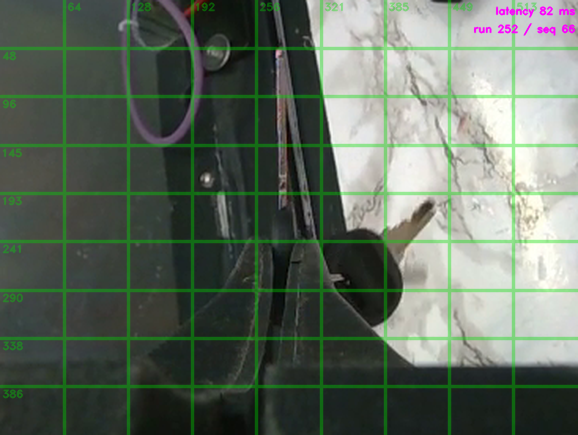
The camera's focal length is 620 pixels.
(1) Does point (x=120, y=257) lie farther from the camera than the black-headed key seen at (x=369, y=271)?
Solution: Yes
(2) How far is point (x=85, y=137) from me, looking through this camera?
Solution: 600 millimeters
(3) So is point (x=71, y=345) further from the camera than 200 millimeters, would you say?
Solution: Yes
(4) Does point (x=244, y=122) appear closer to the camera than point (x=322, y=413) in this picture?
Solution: No
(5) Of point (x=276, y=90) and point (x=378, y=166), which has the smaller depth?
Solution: Point (x=378, y=166)
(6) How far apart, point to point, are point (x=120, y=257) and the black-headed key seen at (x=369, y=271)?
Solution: 404 millimeters
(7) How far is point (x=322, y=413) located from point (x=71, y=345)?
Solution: 582 millimeters
